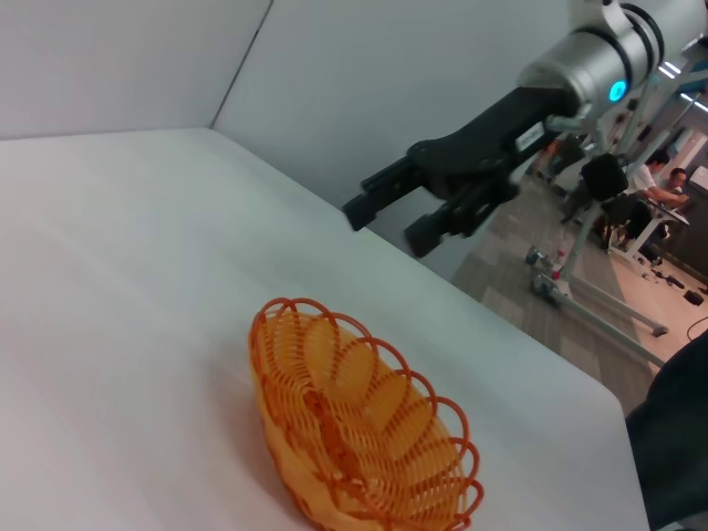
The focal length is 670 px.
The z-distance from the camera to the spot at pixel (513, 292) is 325.0 cm.
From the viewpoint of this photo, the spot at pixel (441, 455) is 36.9 cm away.
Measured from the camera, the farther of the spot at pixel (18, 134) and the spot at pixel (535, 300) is the spot at pixel (535, 300).
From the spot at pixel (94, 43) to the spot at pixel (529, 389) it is 47.6 cm.
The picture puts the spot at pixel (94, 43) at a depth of 54.2 cm.
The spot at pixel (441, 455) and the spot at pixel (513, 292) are 297.7 cm apart.
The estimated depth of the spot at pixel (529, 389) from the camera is 62.2 cm.
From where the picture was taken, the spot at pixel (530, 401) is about 60.1 cm away.
